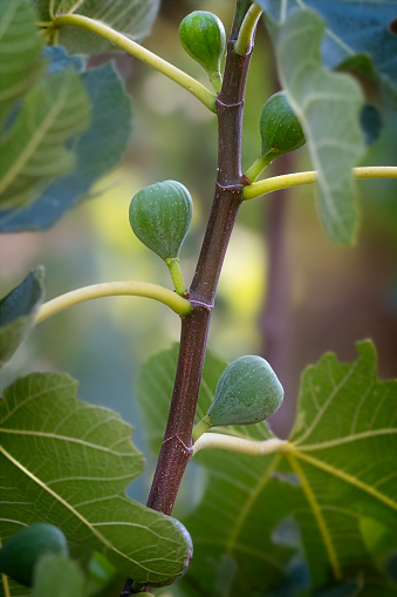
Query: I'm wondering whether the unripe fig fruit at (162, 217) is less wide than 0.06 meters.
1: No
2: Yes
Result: 2
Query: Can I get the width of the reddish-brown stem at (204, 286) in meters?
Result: 0.009 meters
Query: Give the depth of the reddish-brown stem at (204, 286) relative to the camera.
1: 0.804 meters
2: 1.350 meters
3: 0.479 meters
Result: 3
